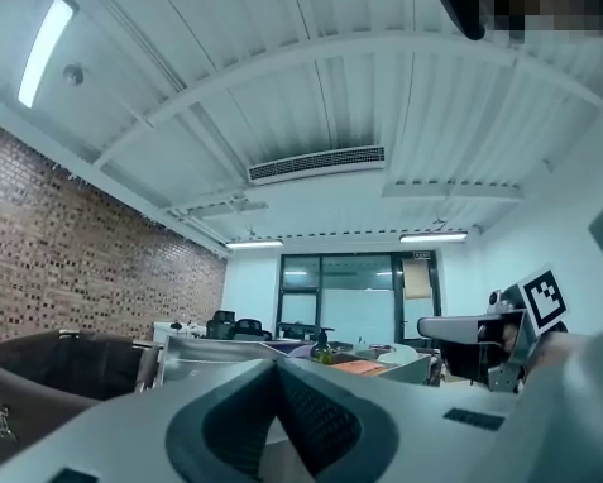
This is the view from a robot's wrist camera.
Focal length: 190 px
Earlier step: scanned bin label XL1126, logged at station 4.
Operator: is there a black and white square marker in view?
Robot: Yes, there's one on the right side of the image.
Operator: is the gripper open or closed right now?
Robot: Can't tell for sure from this view
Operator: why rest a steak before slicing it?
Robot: Resting lets the juices settle back into the meat so less runs out when you cut it.
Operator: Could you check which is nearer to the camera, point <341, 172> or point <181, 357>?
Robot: point <181, 357>
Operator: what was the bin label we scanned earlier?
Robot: XL1126
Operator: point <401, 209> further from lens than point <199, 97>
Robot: yes
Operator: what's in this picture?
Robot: A wide-angle view of a room with a white corrugated ceiling, a patterned brown brick wall, cluttered work surfaces and a glass partition at the back, with gripper parts in the foreground.
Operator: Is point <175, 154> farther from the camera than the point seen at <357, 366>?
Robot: yes
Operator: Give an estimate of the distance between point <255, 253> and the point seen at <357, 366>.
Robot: 17.9 ft
